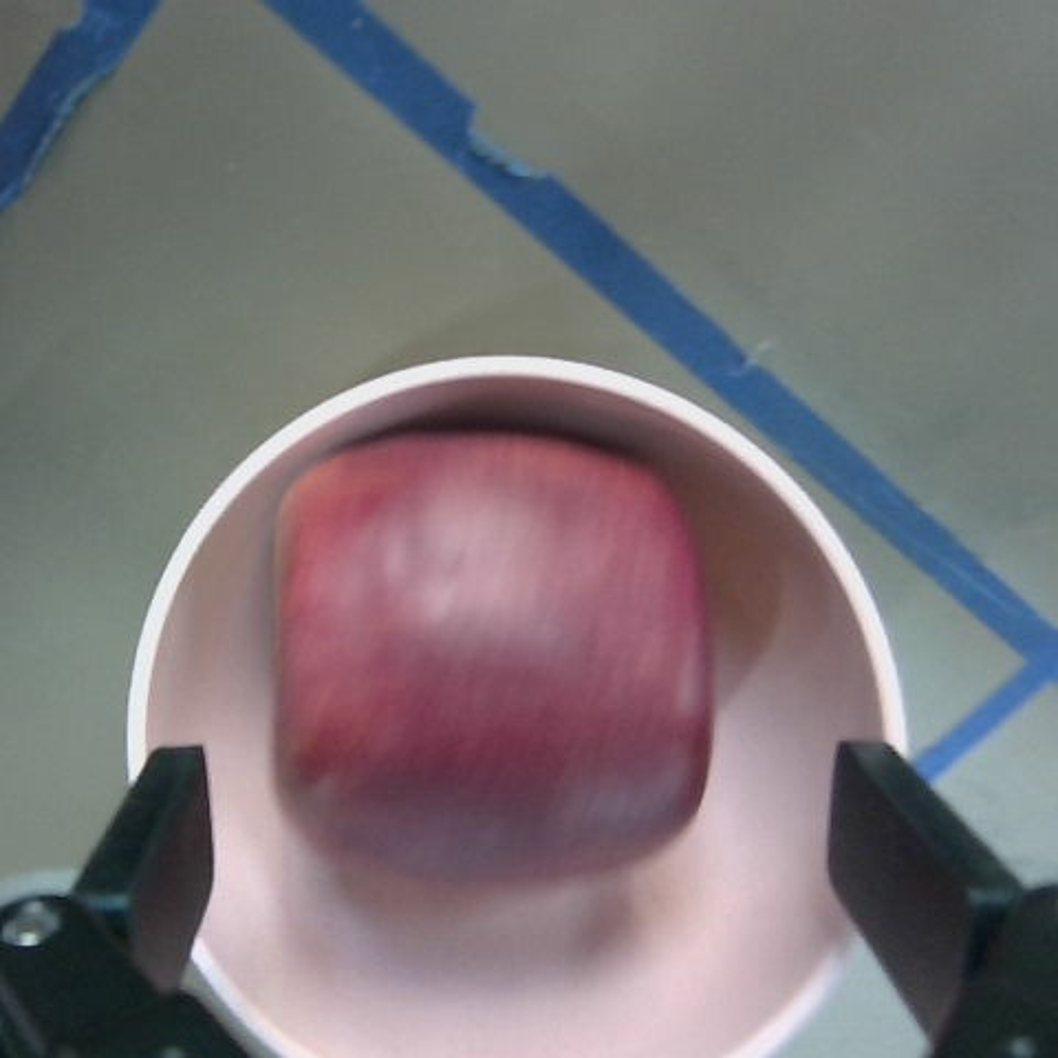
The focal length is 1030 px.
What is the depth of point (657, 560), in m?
0.158
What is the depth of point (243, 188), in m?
0.173
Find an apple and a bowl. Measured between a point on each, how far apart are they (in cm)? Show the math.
Apple: pixel (494, 671), depth ≈ 14.9 cm
Bowl: pixel (695, 953), depth ≈ 18.0 cm
Difference in the image plane ≈ 6.5 cm
Depth difference = 18.0 − 14.9 = 3.1 cm
Distance = √(difference in the image plane² + depth difference²) = √(6.5² + 3.1²) = 7.2 cm
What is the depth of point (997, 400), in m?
0.211
